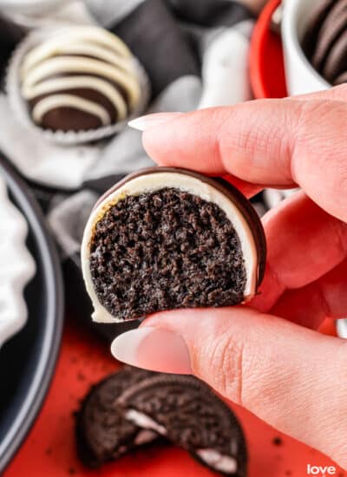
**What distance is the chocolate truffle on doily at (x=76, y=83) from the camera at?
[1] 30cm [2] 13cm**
[1]

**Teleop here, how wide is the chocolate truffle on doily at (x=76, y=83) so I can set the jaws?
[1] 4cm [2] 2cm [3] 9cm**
[1]

